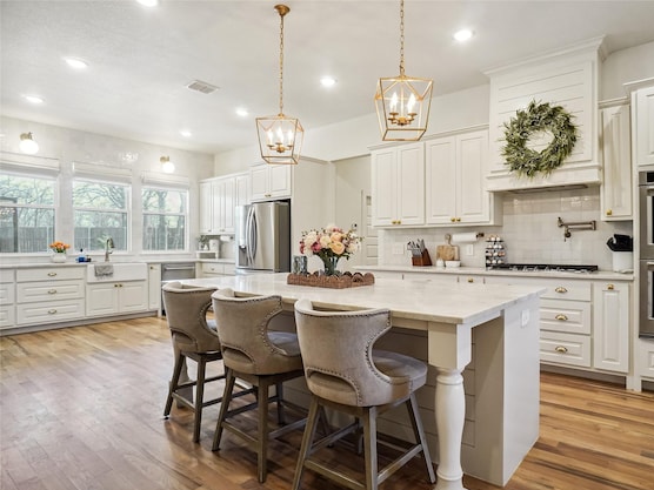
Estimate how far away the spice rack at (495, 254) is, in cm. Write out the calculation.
Opposite edges: (495, 235), (496, 267)
Actual span ≈ 34.6 cm
Apparent span = √((496 − 495)² + (267 − 235)²) = 32 px
Focal length ≈ 410 px
Distance from the camera = focal length × actual span / apparent span = 410 × 34.6 / 32 = 443.3 cm
